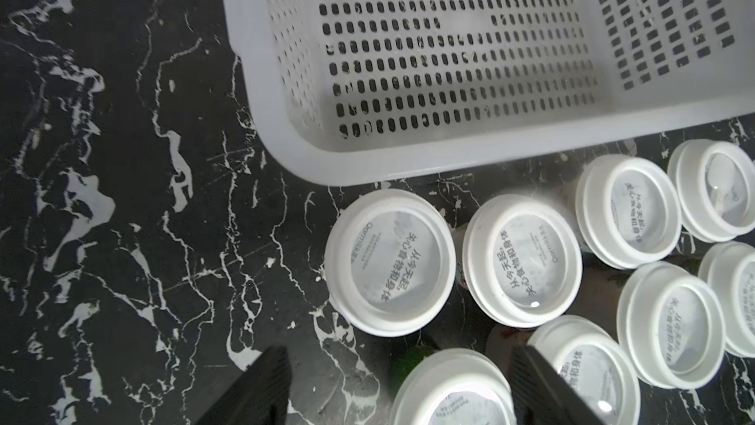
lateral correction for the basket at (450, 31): right
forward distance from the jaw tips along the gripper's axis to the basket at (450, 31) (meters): 0.241
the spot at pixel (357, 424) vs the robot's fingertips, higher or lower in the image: lower
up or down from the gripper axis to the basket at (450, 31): up
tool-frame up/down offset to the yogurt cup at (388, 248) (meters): down: 0.025
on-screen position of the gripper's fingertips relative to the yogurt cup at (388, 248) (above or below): below
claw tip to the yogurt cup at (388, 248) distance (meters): 0.085
